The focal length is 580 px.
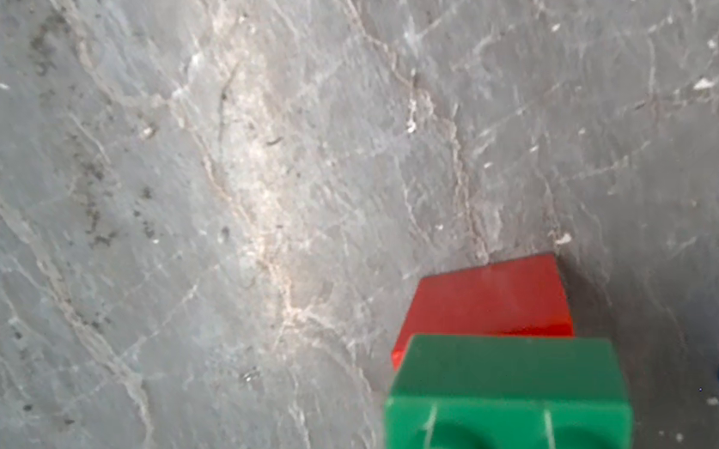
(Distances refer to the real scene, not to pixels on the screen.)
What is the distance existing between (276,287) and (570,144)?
0.247 ft

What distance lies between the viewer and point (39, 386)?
0.167 m

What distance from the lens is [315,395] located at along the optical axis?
0.491 feet

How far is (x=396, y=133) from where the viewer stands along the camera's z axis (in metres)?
0.131

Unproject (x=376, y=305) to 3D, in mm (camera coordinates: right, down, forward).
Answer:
(5, 18, 141)

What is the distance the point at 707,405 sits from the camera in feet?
0.411

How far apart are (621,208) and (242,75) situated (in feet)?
0.289

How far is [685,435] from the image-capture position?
0.128m

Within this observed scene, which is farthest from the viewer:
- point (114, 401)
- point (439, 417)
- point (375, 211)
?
point (114, 401)

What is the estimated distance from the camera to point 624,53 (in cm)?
11.4

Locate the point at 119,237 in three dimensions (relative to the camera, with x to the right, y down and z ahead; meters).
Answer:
(-0.052, 0.003, 0.153)

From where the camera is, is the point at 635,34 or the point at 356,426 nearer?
the point at 635,34

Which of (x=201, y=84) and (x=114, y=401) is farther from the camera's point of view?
(x=114, y=401)

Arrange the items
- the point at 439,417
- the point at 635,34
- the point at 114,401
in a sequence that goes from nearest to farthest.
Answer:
1. the point at 439,417
2. the point at 635,34
3. the point at 114,401

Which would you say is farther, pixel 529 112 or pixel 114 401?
pixel 114 401

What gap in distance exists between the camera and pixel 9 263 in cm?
16.1

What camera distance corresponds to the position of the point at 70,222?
0.155 metres

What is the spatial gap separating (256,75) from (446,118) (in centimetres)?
4.2

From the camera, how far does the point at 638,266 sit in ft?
0.403

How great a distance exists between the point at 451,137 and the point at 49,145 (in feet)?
0.295

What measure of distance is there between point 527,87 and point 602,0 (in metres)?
0.023

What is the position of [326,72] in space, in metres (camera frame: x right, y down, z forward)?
(-0.006, -0.031, 0.132)

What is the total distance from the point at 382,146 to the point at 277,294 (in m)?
0.042
